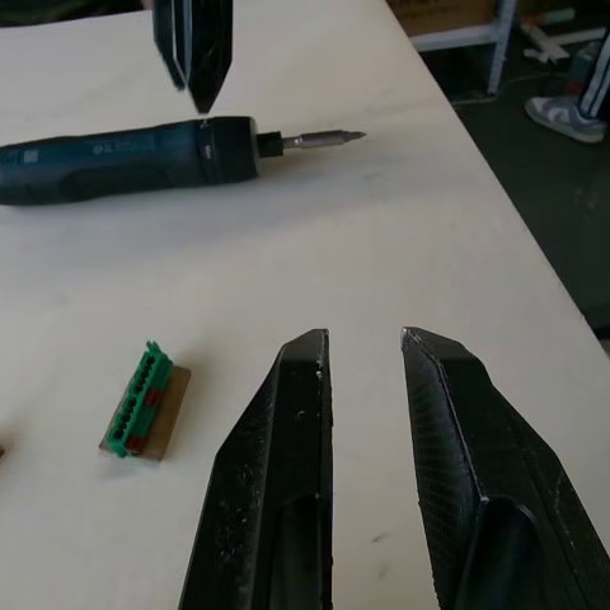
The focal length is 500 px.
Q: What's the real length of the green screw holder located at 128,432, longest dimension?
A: Roughly 4.6 cm.
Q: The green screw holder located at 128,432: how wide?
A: Roughly 1.4 cm.
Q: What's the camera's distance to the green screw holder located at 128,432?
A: Roughly 20.1 cm.
